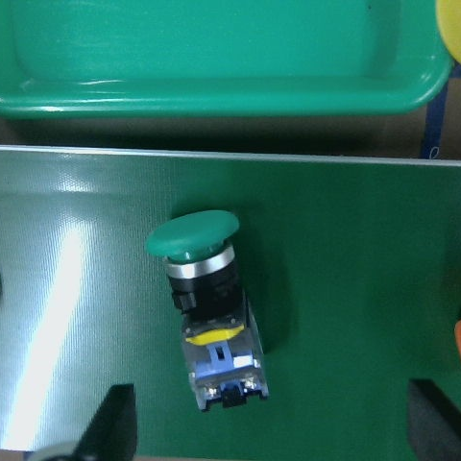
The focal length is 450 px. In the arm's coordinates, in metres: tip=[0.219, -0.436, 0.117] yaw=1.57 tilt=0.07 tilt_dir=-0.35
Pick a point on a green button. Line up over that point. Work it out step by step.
Green button: at (191, 237)
Spot straight below the gripper: (265, 363)
Gap right in the picture ≈ -0.028 m
Gap up in the picture ≈ 0.052 m
Picture right, in the arm's axes = (cos(yaw), sin(yaw)) = (cos(1.57), sin(1.57)) = (0.001, 1.000)
Picture up, in the arm's axes = (-sin(yaw), cos(yaw)) = (-1.000, 0.001)
Move = gap right × picture right + gap up × picture up = -0.028 × (0.001, 1.000) + 0.052 × (-1.000, 0.001) = (-0.052, -0.028) m
Target = tip + move = (0.219, -0.436) + (-0.052, -0.028) = (0.167, -0.464) m
Length of the move = √((-0.052)² + (-0.028)²) = 0.059 m
Lined up already (within 0.02 m)? 0.059 ≥ 0.02, so no
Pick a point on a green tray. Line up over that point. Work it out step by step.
Green tray: at (34, 58)
Spot straight below the gripper: (265, 363)
Gap right in the picture ≈ -0.121 m
Gap up in the picture ≈ 0.138 m
Picture right, in the arm's axes = (cos(yaw), sin(yaw)) = (cos(1.57), sin(1.57)) = (0.001, 1.000)
Picture up, in the arm's axes = (-sin(yaw), cos(yaw)) = (-1.000, 0.001)
Move = gap right × picture right + gap up × picture up = -0.121 × (0.001, 1.000) + 0.138 × (-1.000, 0.001) = (-0.138, -0.121) m
Target = tip + move = (0.219, -0.436) + (-0.138, -0.121) = (0.081, -0.557) m
Length of the move = √((-0.138)² + (-0.121)²) = 0.184 m
Lined up already (within 0.02 m)? 0.184 ≥ 0.02, so no
